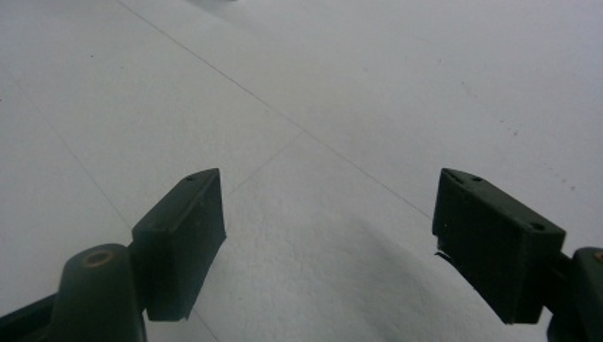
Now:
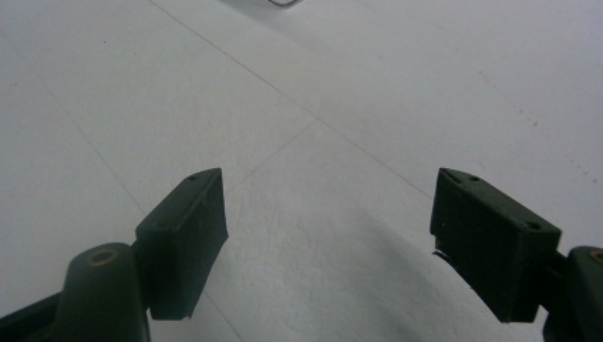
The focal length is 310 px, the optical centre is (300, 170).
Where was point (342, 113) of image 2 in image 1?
[328, 125]
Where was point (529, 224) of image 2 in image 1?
on the gripper
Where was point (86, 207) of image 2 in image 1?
[71, 223]
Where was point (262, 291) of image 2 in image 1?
[249, 305]
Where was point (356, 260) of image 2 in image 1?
[343, 271]
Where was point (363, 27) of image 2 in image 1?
[348, 40]
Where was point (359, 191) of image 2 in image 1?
[345, 203]
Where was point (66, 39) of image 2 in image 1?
[52, 53]
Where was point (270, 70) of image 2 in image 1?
[258, 83]
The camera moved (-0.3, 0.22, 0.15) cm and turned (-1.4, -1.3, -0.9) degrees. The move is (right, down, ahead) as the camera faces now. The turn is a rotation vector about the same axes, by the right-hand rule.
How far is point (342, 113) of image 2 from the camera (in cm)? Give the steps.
Match in image 1: (328, 125)
Lens distortion: small
With the camera's turn undone = (328, 125) rotated by (1.4, 1.3, 0.9) degrees = (336, 118)
Disparity in x = 336 - 342 = -6 px, too small to triangulate
Depth ≈ 16.3 cm
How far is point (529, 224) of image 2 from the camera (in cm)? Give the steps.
Match in image 1: it moves with the camera, so can't triangulate
Depth ≈ 6.5 cm
